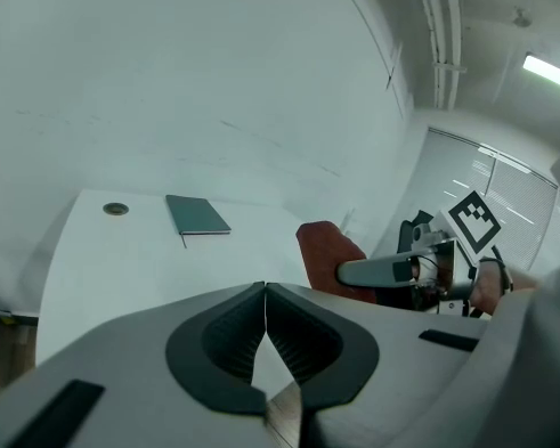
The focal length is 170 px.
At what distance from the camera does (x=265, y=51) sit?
0.500 m

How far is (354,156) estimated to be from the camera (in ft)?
4.513

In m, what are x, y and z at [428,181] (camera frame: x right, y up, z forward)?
(2.437, 0.623, 2.309)

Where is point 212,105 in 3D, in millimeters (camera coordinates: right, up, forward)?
(-240, 426, 507)

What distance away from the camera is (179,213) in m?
0.487

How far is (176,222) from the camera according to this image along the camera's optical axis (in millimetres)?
443

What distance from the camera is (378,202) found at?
100.15 inches

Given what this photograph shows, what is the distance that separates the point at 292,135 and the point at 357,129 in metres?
0.761

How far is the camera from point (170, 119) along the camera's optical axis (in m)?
0.441

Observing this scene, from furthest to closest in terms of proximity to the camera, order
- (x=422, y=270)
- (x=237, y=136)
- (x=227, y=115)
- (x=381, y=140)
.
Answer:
1. (x=381, y=140)
2. (x=237, y=136)
3. (x=227, y=115)
4. (x=422, y=270)

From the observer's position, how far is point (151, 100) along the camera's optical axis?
371 mm

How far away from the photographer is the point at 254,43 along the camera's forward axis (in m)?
0.458

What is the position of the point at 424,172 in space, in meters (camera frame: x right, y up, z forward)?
(2.403, 0.779, 2.324)

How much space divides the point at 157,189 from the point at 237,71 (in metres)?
0.539

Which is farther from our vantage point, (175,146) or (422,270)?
(175,146)

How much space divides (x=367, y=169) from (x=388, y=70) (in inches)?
42.00

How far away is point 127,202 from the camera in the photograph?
41.4 centimetres

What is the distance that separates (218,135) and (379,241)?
3136 mm

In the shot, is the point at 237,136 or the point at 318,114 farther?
the point at 318,114

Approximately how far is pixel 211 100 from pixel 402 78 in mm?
2428

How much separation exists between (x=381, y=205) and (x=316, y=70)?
253.8cm

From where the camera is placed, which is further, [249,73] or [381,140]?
[381,140]

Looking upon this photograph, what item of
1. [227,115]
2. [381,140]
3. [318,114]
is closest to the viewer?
[227,115]
